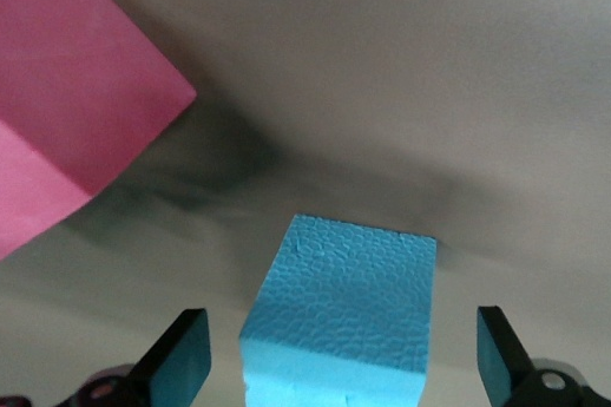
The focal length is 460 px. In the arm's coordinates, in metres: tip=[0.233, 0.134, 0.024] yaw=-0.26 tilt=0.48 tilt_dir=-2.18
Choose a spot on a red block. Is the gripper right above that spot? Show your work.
Red block: at (65, 98)
Where the gripper would land: (344, 313)
Offset right in the image ≈ -0.069 m
Offset up in the image ≈ 0.086 m
Image right, in the arm's axes = (cos(yaw), sin(yaw)) = (cos(-0.26), sin(-0.26)) = (0.966, -0.257)
Image up, in the arm's axes = (-sin(yaw), cos(yaw)) = (0.257, 0.966)
Move = offset right * image right + offset up * image up = -0.069 * (0.966, -0.257) + 0.086 * (0.257, 0.966) = (-0.045, 0.101) m
New position = tip + move = (0.233, 0.134) + (-0.045, 0.101) = (0.188, 0.235) m
Distance to move = sqrt((-0.045)^2 + 0.101^2) = 0.111 m
Lined up (within 0.02 m)? 0.111 >= 0.02, so no
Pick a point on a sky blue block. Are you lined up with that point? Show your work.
Sky blue block: at (342, 315)
Where the gripper would land: (344, 313)
Offset right in the image ≈ 0.003 m
Offset up in the image ≈ 0.018 m
Image right, in the arm's axes = (cos(yaw), sin(yaw)) = (cos(-0.26), sin(-0.26)) = (0.966, -0.257)
Image up, in the arm's axes = (-sin(yaw), cos(yaw)) = (0.257, 0.966)
Move = offset right * image right + offset up * image up = 0.003 * (0.966, -0.257) + 0.018 * (0.257, 0.966) = (0.008, 0.017) m
New position = tip + move = (0.233, 0.134) + (0.008, 0.017) = (0.241, 0.151) m
Distance to move = sqrt(0.008^2 + 0.017^2) = 0.019 m
Lined up (within 0.02 m)? 0.019 < 0.02, so yes
